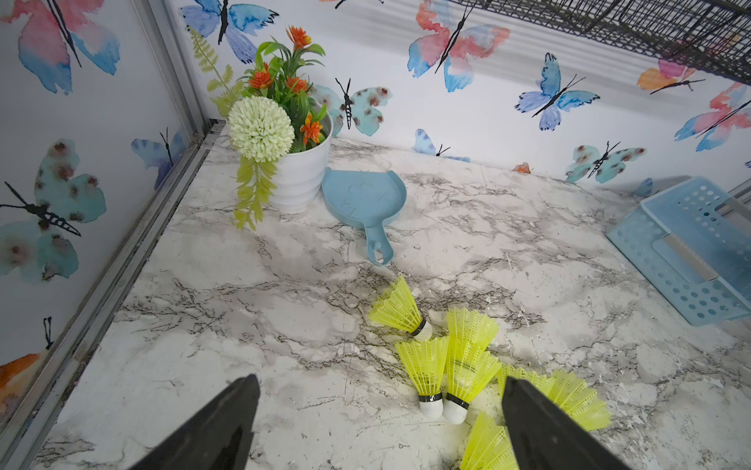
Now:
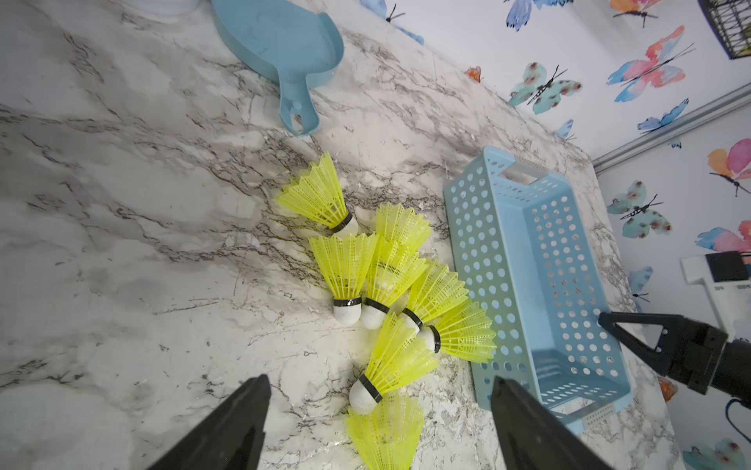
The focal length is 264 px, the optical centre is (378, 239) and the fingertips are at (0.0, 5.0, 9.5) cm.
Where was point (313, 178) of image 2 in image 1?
[393, 299]
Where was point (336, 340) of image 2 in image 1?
[424, 434]
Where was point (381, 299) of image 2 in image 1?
[461, 395]
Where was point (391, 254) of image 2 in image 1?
[465, 353]
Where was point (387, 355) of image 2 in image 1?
[477, 452]
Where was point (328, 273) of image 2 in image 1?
[412, 372]
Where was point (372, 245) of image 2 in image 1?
[445, 346]
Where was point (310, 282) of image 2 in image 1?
[398, 380]
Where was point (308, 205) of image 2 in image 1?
[391, 318]
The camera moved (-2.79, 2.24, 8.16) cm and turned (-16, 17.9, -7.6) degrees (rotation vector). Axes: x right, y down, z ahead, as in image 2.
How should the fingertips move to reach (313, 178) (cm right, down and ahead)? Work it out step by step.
In image 1: (393, 299)
Lens distortion: small, but non-square pixels can throw off triangulation
Depth by eye ≈ 22.7 cm
Right of the camera ≈ -5.6 cm
Down from the camera ≈ -4.9 cm
Offset = (right, down, depth) - fingertips = (-5.6, -4.9, 22.7) - (0.0, 5.0, 9.5) = (-5.6, -9.9, 13.2) cm
Is that point where the fingertips would close? no
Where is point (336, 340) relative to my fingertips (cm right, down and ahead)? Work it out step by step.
In image 1: (424, 434)
Lens distortion: small, but non-square pixels can throw off triangulation
Depth by eye ≈ 24.7 cm
Right of the camera ≈ -4.0 cm
Down from the camera ≈ 8.8 cm
Offset = (right, down, depth) - fingertips = (-4.0, 8.8, 24.7) - (0.0, 5.0, 9.5) = (-4.0, 3.8, 15.2) cm
Is that point where the fingertips would close? no
